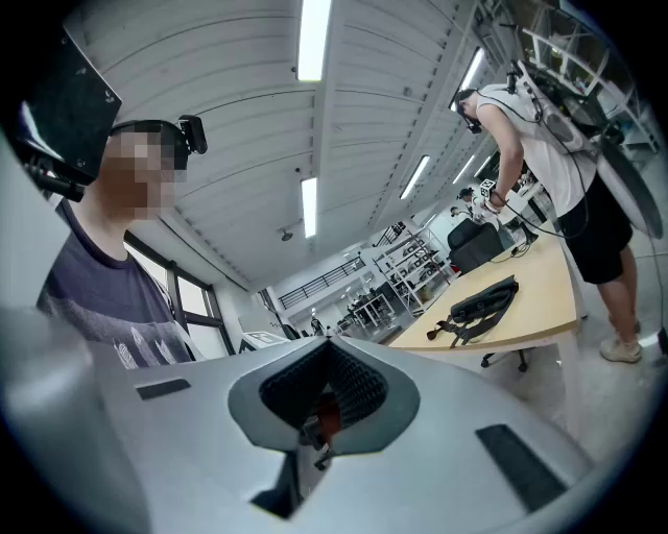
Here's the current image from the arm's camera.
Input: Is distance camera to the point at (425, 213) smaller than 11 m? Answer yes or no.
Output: yes
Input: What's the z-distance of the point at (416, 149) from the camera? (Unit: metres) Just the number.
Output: 2.38
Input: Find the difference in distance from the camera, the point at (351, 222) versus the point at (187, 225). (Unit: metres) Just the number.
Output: 2.38
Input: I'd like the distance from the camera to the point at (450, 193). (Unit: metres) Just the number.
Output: 4.40
